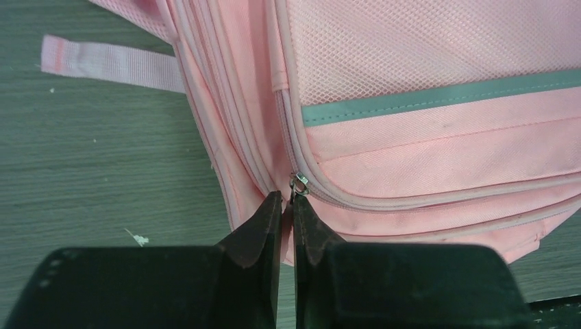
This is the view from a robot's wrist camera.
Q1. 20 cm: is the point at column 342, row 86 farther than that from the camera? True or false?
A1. False.

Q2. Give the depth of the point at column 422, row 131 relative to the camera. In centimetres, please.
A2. 15.0 cm.

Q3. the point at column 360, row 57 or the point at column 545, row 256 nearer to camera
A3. The point at column 360, row 57.

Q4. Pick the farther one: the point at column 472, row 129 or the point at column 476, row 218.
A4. The point at column 476, row 218.

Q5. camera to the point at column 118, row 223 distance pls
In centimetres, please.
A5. 22.6 cm.

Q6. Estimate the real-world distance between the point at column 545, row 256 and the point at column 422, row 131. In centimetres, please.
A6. 25.0 cm.

